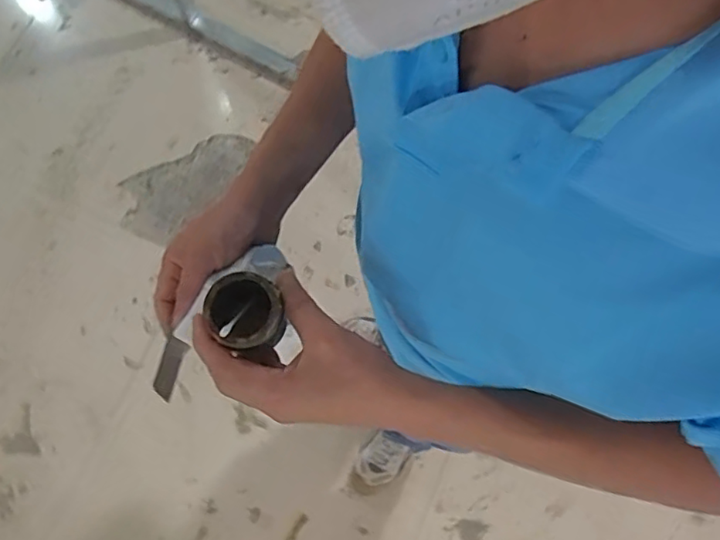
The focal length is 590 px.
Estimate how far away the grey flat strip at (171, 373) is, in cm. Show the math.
Edges: (179, 340), (158, 395)
Physical span ≈ 5.0 cm
Span in pixels = √((179 - 158)² + (395 - 340)²) = 59 px
Depth = focal length × physical span / span in pixels = 590 × 5.0 / 59 = 50.0 cm
